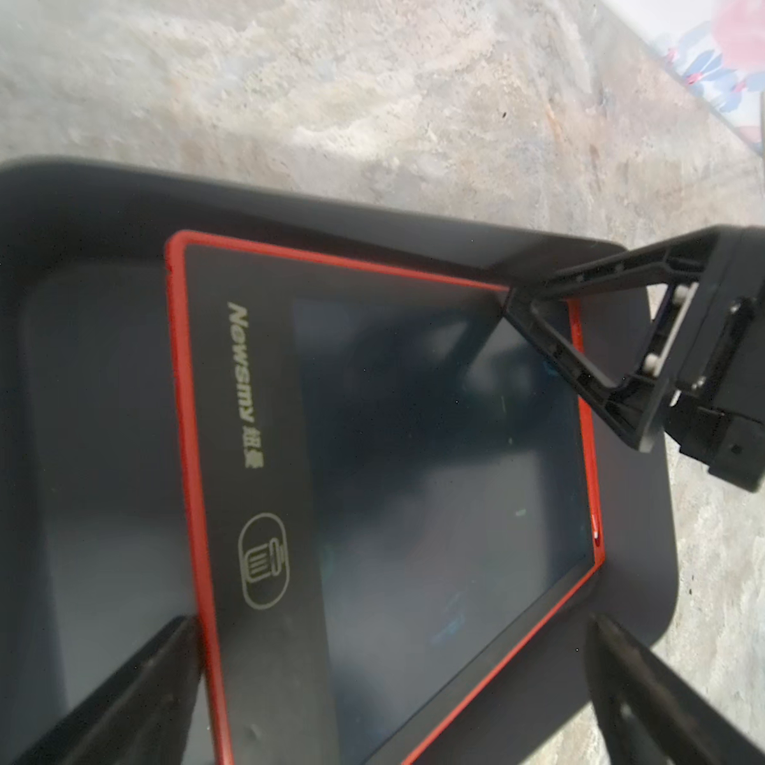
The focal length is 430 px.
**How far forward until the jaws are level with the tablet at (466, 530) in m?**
The tablet lies ahead of the gripper tips, along the gripper axis, by 0.078 metres.

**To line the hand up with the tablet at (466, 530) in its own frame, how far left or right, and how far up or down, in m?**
To line the gripper up with the tablet at (466, 530) in its own frame, it should move 0.030 metres to the right and 0.046 metres down.

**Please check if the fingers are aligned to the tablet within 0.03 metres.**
No.

